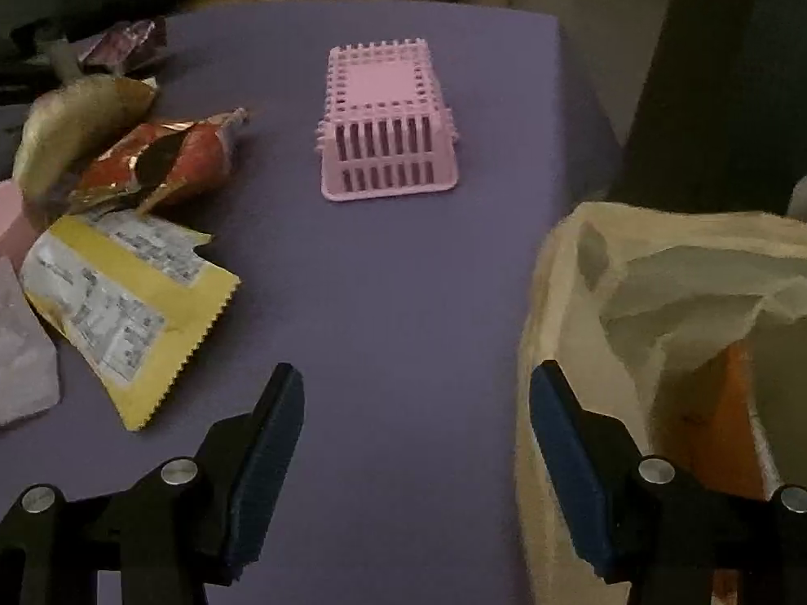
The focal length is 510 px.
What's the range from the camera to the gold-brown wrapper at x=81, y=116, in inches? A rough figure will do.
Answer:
8
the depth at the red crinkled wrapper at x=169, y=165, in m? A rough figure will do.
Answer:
0.19
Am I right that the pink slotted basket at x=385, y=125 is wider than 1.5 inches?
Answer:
Yep.
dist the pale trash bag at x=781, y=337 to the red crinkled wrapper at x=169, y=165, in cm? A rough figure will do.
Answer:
29
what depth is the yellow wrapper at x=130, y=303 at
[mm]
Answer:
158
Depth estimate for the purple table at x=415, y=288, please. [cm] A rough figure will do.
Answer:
18
